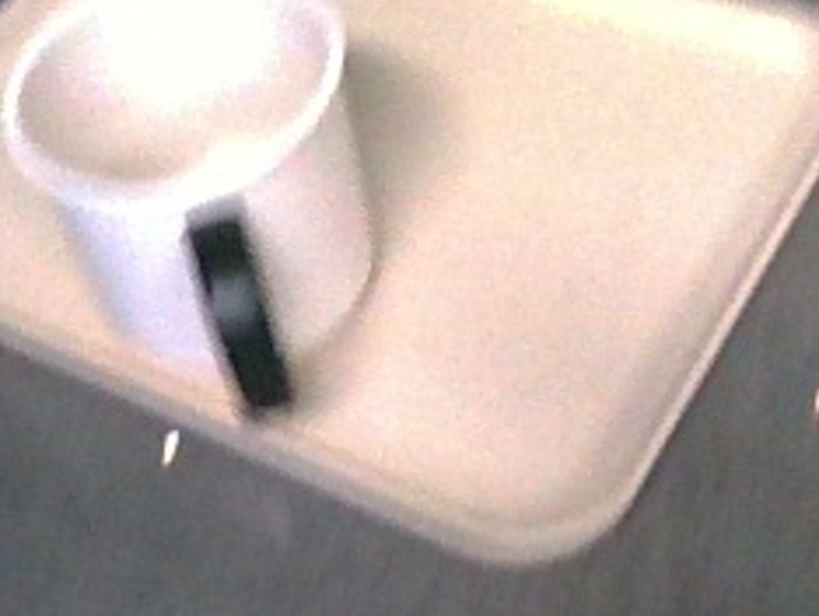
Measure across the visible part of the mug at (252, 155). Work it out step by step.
Actual size ≈ 8.4 cm
Edge pixels: (85, 262), (345, 97)
Apparent size = √((345 - 85)² + (262 - 97)²) = 308 px
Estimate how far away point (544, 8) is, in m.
0.499
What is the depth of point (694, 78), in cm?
46.7
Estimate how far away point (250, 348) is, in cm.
36.9
